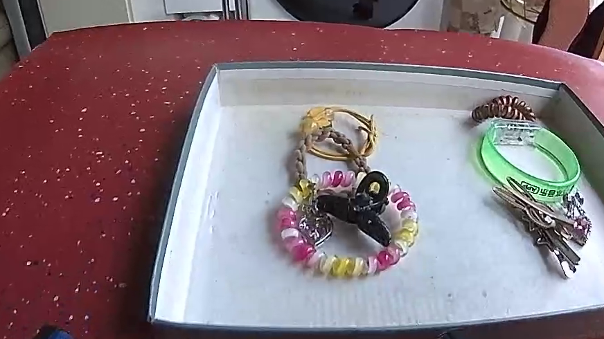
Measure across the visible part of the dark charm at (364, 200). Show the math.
Actual size: about 3.0 cm
Edges: (352, 223), (380, 172)
Size in pixels = sqrt((380 - 352)^2 + (223 - 172)^2) = 58 px
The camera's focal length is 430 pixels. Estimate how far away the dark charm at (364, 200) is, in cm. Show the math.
Distance = focal length * actual size / size in pixels = 430 * 3.0 / 58 = 22.2 cm
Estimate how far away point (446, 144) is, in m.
0.267
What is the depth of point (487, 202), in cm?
22.7
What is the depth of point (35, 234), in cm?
23.4
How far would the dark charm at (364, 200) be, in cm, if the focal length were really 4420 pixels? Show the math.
Distance = focal length * actual size / size in pixels = 4420 * 3.0 / 58 = 228.6 cm
